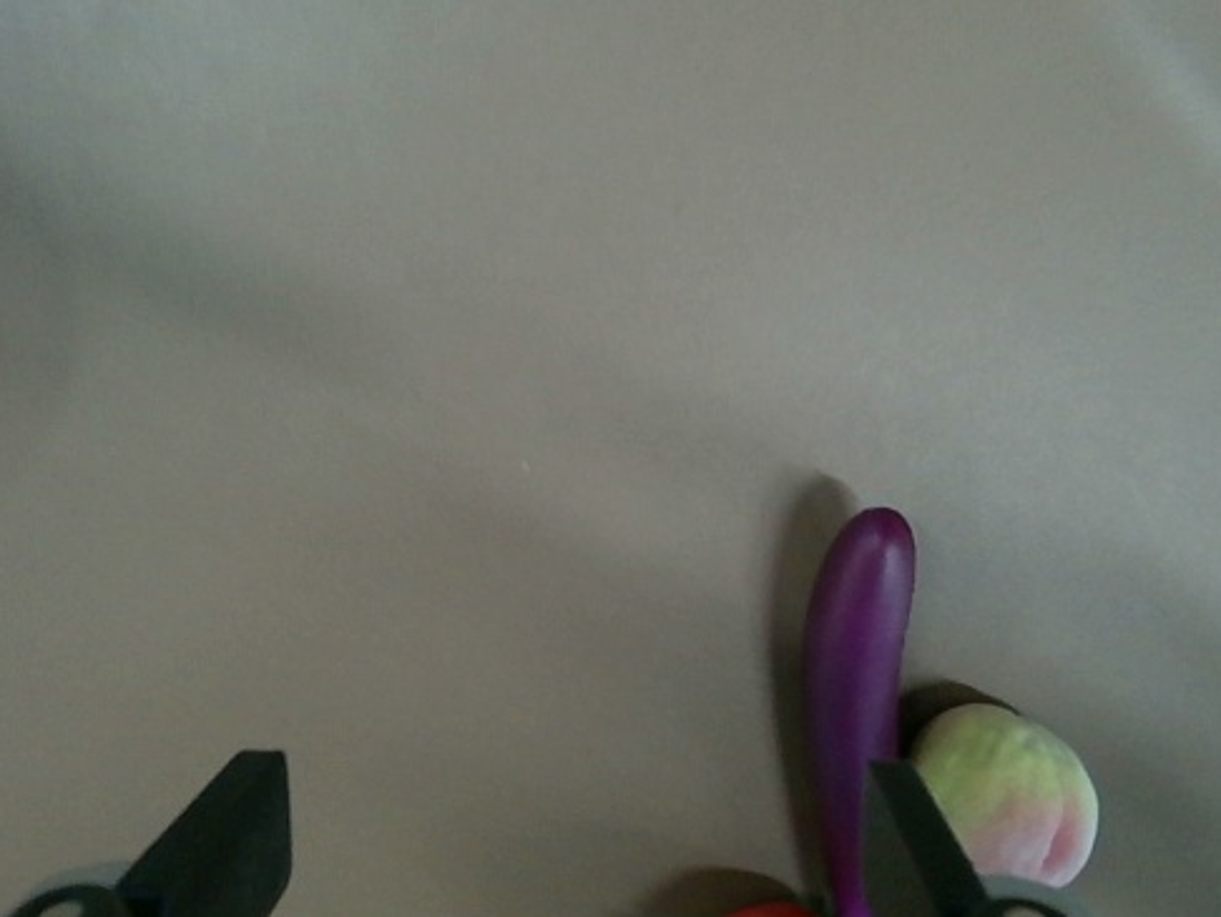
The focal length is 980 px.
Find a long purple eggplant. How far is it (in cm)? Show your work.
Pixel: (862, 594)
Endpoints: (811, 735), (896, 742)
Span in the image = √((896 - 811)² + (742 - 735)²) = 85 px
Real span ≈ 3.5 cm
Distance = focal length · real span / span in the image = 980 · 3.5 / 85 = 40.4 cm
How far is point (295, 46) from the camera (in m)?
0.348
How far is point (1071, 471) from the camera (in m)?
0.412
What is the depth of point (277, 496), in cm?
38.1
